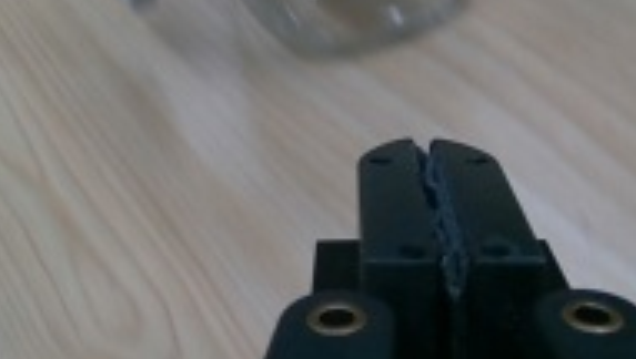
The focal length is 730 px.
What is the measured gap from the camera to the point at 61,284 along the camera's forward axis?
0.182m

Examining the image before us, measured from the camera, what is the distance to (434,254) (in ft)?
0.261

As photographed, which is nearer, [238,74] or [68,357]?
[68,357]

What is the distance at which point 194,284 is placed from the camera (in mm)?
181

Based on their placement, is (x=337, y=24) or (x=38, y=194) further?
(x=337, y=24)

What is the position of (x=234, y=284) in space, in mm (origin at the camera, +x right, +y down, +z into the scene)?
(-20, 25, 180)

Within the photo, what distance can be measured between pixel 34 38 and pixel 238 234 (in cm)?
10.3

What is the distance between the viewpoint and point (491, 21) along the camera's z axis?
0.763 feet

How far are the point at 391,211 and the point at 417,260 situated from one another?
0.039 feet

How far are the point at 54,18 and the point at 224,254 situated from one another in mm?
110

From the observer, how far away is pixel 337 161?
0.201 m

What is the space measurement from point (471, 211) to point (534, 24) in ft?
0.532

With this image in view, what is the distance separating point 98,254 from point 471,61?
0.122 m

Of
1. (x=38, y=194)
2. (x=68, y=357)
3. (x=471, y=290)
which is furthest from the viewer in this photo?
(x=38, y=194)

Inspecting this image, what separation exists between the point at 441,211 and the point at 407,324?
0.73 inches

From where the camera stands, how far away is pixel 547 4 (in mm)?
236

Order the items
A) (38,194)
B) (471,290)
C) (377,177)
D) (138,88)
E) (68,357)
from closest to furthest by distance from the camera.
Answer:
(471,290), (377,177), (68,357), (38,194), (138,88)

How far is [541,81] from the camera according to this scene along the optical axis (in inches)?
8.51

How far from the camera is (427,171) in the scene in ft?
0.353

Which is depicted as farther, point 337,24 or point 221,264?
point 337,24

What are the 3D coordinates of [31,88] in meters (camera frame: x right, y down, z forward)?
(-0.086, -0.028, 0.222)

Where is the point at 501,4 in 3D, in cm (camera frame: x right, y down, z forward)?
(6.2, -5.9, 23.7)

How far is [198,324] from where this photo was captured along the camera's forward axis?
0.174 metres
